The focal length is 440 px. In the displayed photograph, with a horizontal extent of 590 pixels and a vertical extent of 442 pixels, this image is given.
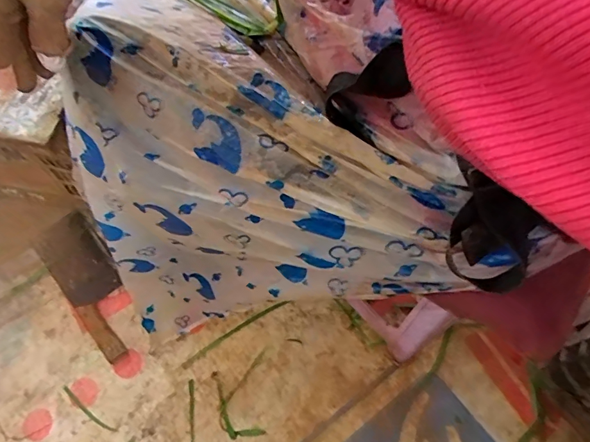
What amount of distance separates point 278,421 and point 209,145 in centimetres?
48.9

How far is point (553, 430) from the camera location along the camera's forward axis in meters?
0.678

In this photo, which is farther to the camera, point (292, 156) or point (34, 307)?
point (34, 307)

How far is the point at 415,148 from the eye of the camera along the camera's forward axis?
30.0 cm

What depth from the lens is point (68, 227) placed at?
810 millimetres

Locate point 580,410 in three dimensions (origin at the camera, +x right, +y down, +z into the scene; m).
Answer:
(0.439, 0.292, 0.679)

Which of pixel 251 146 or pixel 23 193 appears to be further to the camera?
pixel 23 193

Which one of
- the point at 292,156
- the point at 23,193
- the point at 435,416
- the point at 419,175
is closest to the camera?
the point at 419,175

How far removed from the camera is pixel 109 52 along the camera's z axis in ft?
1.268

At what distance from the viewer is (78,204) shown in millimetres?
817

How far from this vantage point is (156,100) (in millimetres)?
370

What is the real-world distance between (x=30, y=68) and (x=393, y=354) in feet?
2.027

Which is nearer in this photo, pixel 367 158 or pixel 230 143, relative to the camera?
pixel 367 158

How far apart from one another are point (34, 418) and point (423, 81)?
2.399 feet

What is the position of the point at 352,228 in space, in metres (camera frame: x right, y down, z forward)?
(0.046, 0.006, 0.354)

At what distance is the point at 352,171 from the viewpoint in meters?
0.338

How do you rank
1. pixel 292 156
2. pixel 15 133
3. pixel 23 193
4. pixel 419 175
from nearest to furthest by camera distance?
pixel 419 175
pixel 292 156
pixel 15 133
pixel 23 193

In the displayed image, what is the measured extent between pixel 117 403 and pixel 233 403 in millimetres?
177

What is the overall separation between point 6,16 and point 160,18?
0.402ft

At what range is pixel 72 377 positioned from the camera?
2.274ft

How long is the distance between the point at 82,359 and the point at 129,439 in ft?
0.483

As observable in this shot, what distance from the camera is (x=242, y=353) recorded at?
72.4 centimetres

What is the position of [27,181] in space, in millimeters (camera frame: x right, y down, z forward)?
(-465, -69, 769)
